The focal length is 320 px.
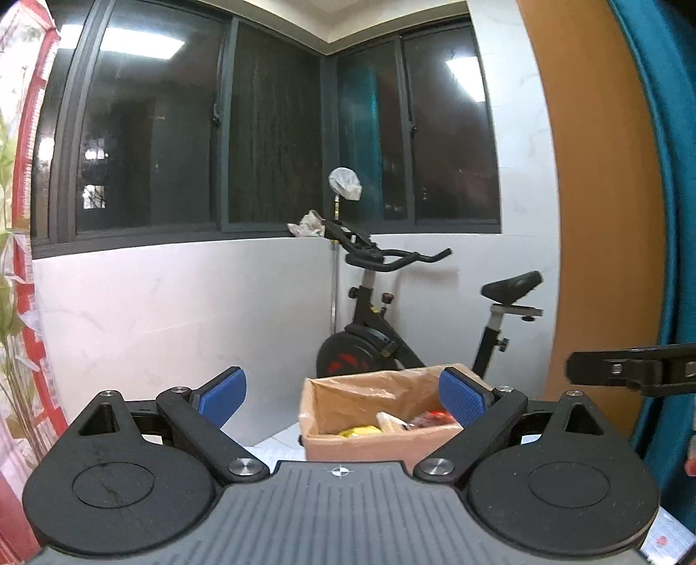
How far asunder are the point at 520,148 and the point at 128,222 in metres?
1.636

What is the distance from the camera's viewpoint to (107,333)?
0.869 metres

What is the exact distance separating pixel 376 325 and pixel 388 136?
1088mm

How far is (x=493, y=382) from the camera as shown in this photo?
53.26 inches

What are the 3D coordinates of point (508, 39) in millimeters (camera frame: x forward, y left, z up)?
(1031, -759, 1170)

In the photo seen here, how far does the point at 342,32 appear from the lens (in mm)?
1623

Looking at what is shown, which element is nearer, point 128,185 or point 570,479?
point 570,479

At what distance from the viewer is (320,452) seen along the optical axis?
359 mm

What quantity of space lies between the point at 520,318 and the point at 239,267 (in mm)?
1210

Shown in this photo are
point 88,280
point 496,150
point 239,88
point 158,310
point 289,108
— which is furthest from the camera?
point 289,108

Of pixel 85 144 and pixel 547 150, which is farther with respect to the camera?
pixel 547 150

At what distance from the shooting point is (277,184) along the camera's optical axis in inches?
66.20

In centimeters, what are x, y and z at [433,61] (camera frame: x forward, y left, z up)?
(141.3, -48.0, 125.9)

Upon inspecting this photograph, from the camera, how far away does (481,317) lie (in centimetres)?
134.8

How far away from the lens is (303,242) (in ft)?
5.335

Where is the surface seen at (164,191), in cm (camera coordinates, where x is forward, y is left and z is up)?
(117.5, 77.3, 41.4)

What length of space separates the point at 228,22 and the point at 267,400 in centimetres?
202.8

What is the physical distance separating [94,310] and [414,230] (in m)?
1.472

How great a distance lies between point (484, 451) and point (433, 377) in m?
0.524

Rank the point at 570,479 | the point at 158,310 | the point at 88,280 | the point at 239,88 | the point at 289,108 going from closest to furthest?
the point at 570,479, the point at 88,280, the point at 158,310, the point at 239,88, the point at 289,108

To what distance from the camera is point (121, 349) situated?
90.6 cm

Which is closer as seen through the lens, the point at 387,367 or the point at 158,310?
the point at 158,310

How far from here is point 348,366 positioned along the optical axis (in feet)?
4.883
